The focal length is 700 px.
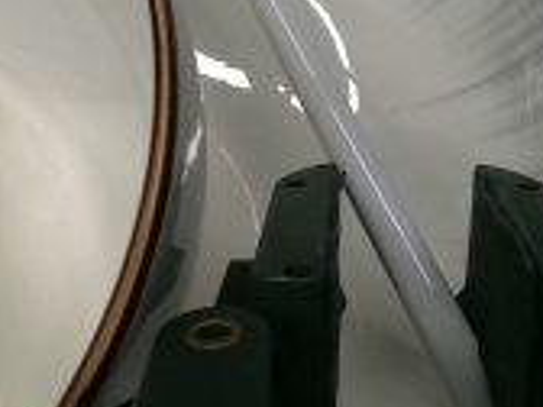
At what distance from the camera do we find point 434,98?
19.4cm

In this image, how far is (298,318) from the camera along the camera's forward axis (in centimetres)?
7.8

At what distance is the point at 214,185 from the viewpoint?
0.627ft

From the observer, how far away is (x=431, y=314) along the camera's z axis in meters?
0.101

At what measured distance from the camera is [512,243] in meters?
0.084

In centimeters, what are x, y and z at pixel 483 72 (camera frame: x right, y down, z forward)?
(6.0, -3.7, 19.2)

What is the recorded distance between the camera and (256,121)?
7.61 inches

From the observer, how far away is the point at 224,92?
0.641 ft

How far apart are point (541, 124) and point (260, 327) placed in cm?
13.8

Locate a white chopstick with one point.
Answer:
[308, 72]

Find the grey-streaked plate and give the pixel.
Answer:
(502, 24)

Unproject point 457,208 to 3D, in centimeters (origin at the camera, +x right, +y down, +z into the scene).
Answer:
(5.0, 0.1, 18.4)

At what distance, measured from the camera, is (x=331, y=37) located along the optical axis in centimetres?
20.2
